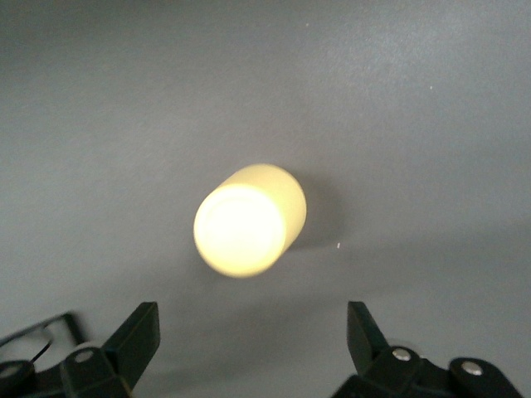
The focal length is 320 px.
**Question:** Width across the yellow cup, please. Roughly is fine.
**Answer:** approximately 6 centimeters

